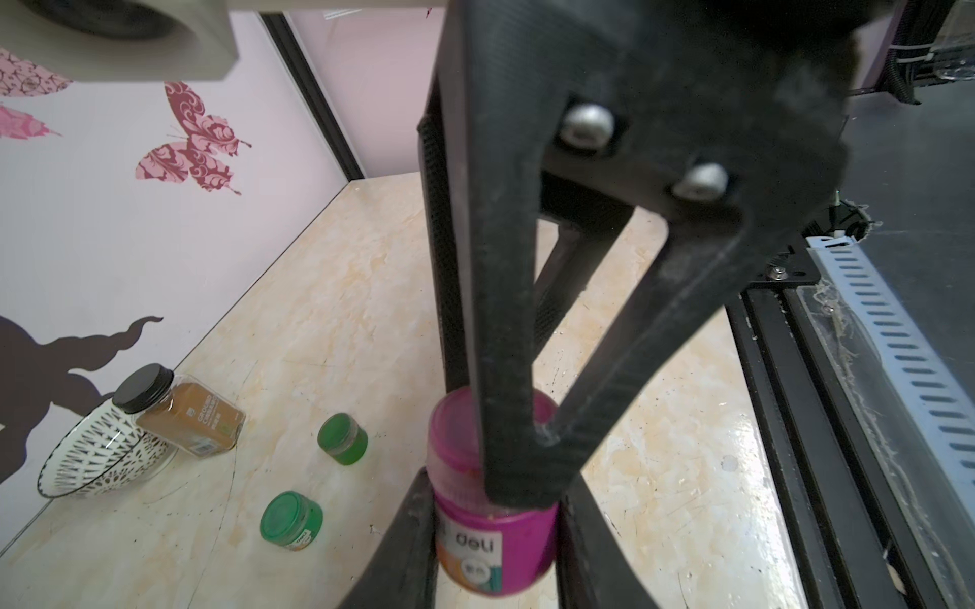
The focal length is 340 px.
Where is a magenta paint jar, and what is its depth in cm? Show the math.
Pixel: (495, 544)
Edges: (428, 440), (534, 581)
Size in pixels = √((534 - 428)² + (581 - 440)²) = 176 px
Real size ≈ 4.0 cm
Depth = focal length × real size / size in pixels = 340 × 4.0 / 176 = 7.7 cm
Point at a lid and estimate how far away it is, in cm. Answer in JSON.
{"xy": [147, 383], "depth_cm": 31.0}
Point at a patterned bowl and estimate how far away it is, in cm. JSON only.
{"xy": [106, 451], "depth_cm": 37.6}
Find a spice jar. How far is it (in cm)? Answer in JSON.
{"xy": [174, 407], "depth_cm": 32.1}
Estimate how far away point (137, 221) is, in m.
0.488
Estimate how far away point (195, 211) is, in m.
0.554
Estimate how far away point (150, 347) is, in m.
0.498
